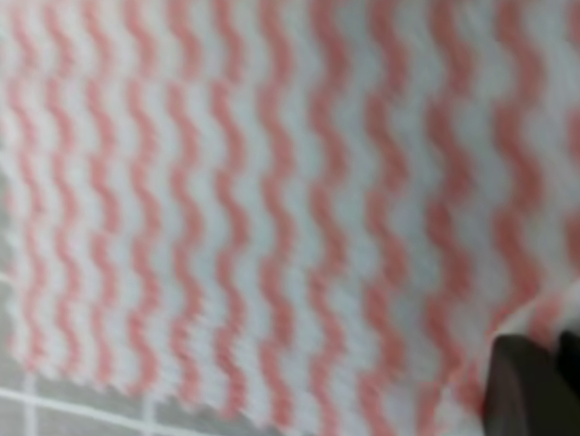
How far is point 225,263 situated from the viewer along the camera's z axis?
17.3cm

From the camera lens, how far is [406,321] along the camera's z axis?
5.99 inches

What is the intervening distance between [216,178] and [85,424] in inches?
3.55

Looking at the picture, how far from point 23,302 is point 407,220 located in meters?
0.127

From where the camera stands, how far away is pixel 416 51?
14.8 centimetres

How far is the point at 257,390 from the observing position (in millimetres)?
172

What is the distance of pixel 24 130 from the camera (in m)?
0.200

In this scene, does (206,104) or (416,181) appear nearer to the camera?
(416,181)

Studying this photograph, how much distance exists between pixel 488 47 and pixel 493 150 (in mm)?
22

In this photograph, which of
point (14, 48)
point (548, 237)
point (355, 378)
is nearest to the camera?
point (548, 237)

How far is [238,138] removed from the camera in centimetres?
16.9

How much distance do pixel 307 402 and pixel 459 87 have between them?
0.281ft

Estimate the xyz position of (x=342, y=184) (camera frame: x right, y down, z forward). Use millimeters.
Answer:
(13, -8, 157)

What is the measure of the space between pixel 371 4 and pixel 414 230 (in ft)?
0.173

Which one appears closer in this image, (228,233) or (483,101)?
(483,101)

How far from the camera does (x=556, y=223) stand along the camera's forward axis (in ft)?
0.450

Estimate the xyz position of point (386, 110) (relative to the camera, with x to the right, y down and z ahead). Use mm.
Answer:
(22, -25, 152)

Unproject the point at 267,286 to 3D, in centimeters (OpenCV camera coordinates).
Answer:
(-0.6, 1.8, 16.8)

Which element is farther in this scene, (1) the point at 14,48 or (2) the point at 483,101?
(1) the point at 14,48

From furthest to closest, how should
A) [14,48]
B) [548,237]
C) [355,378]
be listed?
[14,48] → [355,378] → [548,237]

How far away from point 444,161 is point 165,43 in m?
0.082

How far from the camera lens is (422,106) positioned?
14.8 cm

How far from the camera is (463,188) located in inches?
5.70
